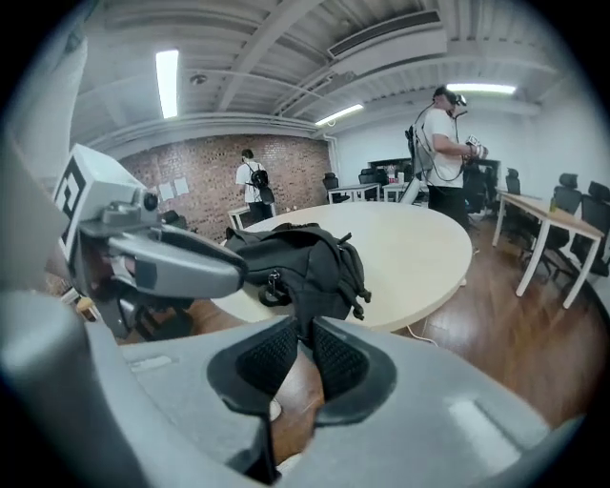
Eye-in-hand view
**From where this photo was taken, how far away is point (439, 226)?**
0.381 metres

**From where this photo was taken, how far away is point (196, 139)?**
2.030 metres

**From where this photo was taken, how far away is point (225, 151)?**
2.489 metres

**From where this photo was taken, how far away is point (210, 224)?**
2.630 metres

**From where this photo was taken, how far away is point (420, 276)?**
0.213 metres

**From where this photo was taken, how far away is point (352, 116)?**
2.938 metres

